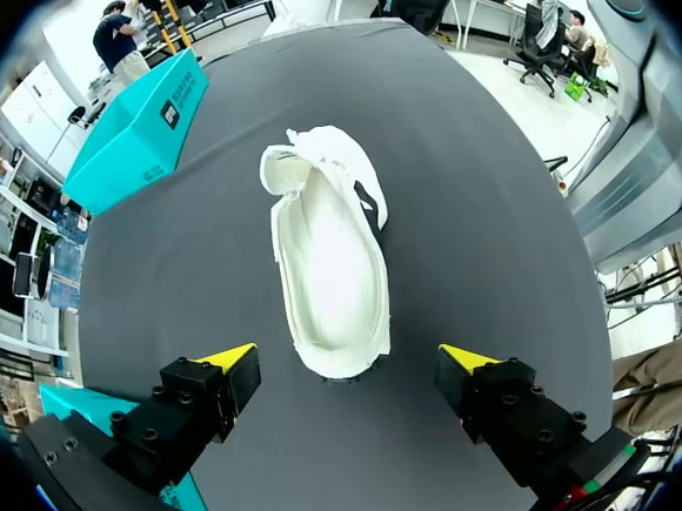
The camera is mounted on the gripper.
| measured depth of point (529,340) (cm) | 22.2 |
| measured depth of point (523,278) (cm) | 24.9 |
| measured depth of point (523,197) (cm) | 28.6 |
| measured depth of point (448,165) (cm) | 31.5 |
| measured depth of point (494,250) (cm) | 26.5 |
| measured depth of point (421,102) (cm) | 37.0 |
